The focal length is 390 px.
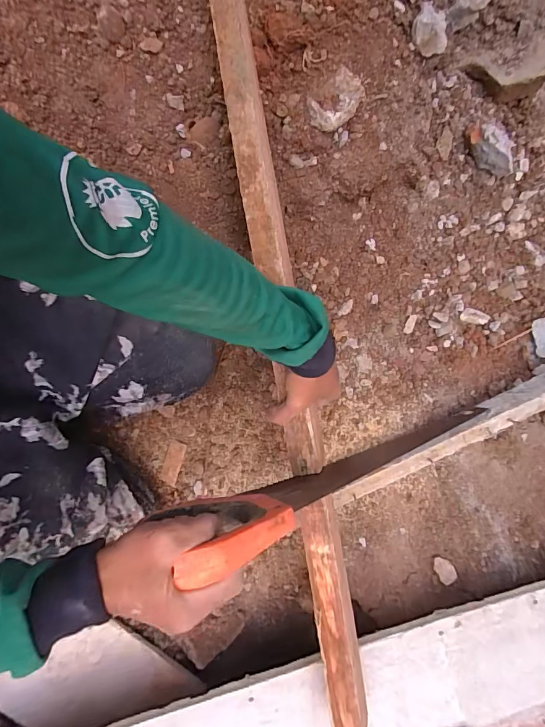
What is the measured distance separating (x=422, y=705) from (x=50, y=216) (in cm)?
78.1

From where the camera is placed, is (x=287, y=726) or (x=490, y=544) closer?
(x=287, y=726)

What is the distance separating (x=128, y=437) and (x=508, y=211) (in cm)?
76.0

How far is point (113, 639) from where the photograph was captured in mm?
665

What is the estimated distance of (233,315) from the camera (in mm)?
345

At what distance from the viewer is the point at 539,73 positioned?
52.3 centimetres

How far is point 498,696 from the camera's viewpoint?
64.7 centimetres

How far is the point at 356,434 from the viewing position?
682mm

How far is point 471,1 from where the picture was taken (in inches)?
18.53

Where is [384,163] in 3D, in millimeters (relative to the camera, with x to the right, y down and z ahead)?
(176, -318, 580)

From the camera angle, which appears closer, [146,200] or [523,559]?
[146,200]

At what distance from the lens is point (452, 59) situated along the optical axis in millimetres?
550

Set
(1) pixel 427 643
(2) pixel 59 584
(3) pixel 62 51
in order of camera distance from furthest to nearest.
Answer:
(1) pixel 427 643 → (3) pixel 62 51 → (2) pixel 59 584

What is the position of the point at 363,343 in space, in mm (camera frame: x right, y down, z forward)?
(160, -43, 696)

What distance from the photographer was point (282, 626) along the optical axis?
725 millimetres

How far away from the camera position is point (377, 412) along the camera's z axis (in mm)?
686

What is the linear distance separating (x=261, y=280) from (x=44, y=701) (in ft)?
2.42

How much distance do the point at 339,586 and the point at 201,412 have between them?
29.8 cm

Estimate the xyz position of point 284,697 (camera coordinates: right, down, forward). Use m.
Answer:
(0.015, 0.443, 0.606)

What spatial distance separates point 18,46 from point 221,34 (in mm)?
274

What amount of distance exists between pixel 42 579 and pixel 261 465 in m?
0.37

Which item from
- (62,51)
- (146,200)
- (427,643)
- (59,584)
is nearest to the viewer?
(146,200)

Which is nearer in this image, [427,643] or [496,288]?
[427,643]
